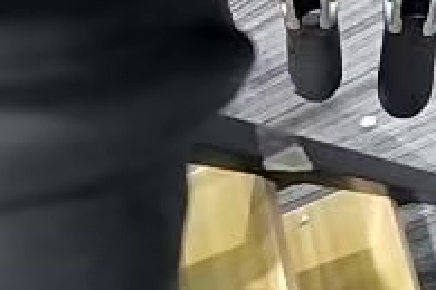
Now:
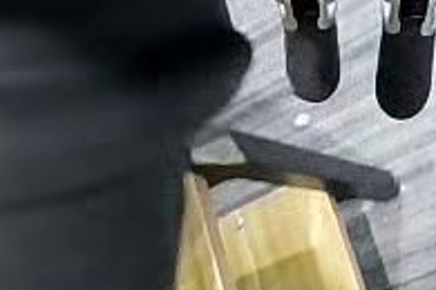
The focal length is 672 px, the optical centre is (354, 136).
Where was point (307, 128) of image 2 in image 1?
[372, 129]
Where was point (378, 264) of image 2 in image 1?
[435, 268]
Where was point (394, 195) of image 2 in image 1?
out of view
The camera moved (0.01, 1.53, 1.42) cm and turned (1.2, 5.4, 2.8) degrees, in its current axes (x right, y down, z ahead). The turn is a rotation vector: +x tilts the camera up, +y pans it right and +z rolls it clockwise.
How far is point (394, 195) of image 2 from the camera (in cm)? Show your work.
In image 1: out of view, so can't triangulate
Estimated depth ≈ 61.4 cm
